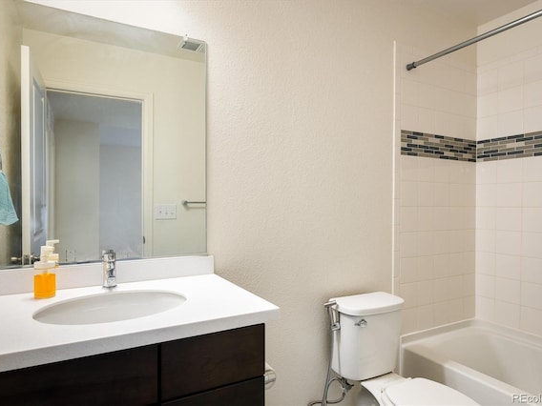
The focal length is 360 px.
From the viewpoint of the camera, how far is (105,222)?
1350 mm

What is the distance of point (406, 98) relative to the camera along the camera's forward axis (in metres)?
2.11

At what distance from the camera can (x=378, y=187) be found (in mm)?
2017

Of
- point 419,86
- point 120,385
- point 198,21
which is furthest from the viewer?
point 419,86

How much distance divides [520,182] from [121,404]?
7.86 feet

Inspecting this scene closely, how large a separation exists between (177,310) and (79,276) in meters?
0.50

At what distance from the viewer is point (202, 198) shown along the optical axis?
152cm

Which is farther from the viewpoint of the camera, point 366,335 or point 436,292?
point 436,292

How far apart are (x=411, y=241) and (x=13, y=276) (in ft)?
6.34

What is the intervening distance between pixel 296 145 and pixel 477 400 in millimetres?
1440

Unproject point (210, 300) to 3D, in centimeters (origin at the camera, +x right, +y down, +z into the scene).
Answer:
(-19, 30, 112)

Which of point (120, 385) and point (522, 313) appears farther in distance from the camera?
point (522, 313)

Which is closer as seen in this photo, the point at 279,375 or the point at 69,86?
the point at 69,86

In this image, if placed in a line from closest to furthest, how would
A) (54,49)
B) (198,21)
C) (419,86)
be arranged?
1. (54,49)
2. (198,21)
3. (419,86)

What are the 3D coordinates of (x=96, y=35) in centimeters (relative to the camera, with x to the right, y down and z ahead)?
(-64, -62, 133)

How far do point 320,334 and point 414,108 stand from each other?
4.61 ft

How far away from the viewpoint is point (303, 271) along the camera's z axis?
1.77m

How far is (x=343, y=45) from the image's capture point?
6.17ft

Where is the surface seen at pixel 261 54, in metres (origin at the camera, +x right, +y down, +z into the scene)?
(-0.04, -0.68, 1.65)

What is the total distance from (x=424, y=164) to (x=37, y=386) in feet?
6.92

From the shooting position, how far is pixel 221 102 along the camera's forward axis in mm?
1565

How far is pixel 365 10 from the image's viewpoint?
196 centimetres

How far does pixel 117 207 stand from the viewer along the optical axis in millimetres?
1370
